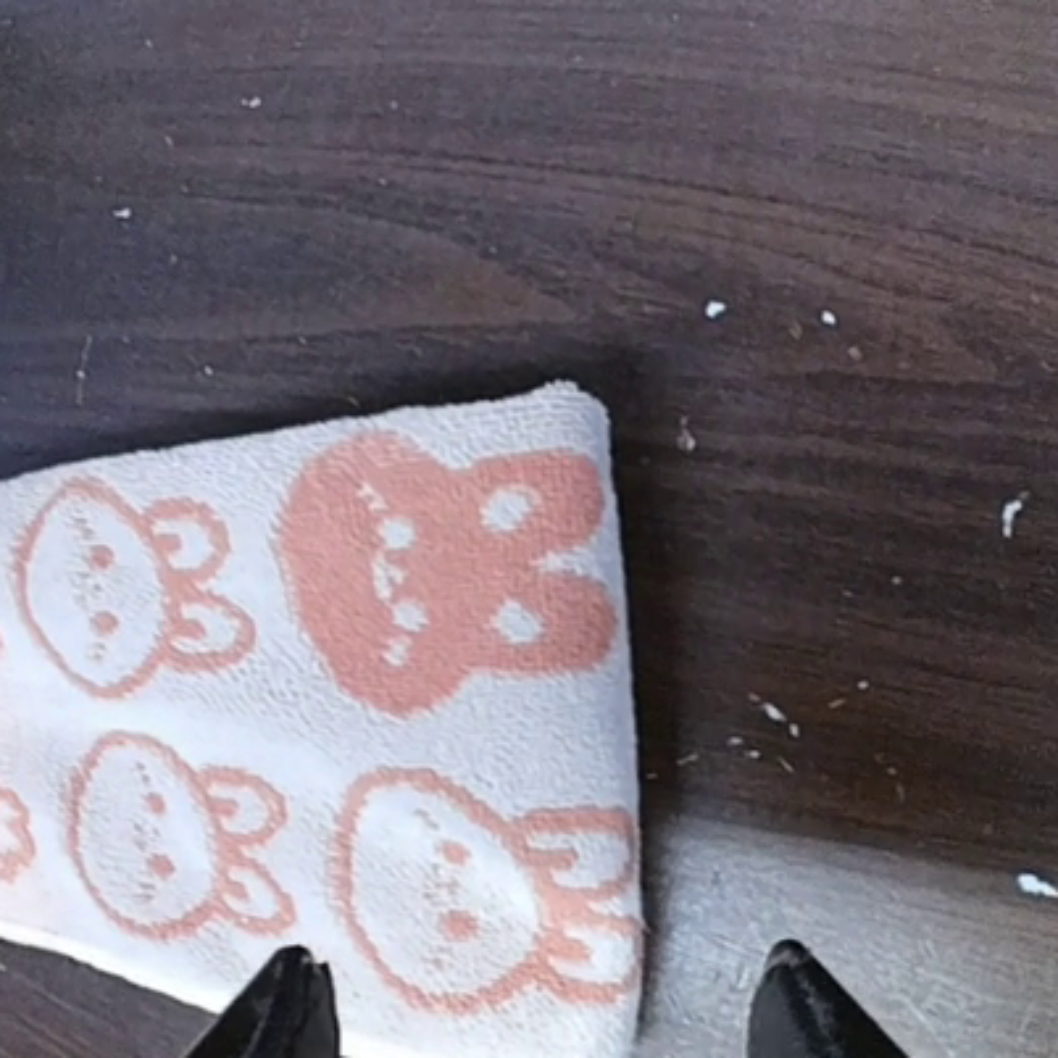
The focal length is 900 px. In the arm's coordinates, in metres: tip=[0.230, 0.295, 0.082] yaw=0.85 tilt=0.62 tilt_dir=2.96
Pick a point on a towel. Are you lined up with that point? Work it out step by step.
Towel: at (227, 701)
Spot straight below the gripper: (646, 866)
Error right in the picture ~ -0.084 m
Error up in the picture ~ 0.026 m
Picture right, in the arm's axes = (cos(yaw), sin(yaw)) = (cos(0.85), sin(0.85)) = (0.660, 0.751)
Picture up, in the arm's axes = (-sin(yaw), cos(yaw)) = (-0.751, 0.660)
Move = error right * picture right + error up * picture up = -0.084 * (0.660, 0.751) + 0.026 * (-0.751, 0.660) = (-0.075, -0.046) m
Goal = tip + move = (0.230, 0.295) + (-0.075, -0.046) = (0.155, 0.249) m
Distance to move = sqrt((-0.075)**2 + (-0.046)**2) = 0.088 m
Lined up (within 0.02 m)? 0.088 >= 0.02, so no
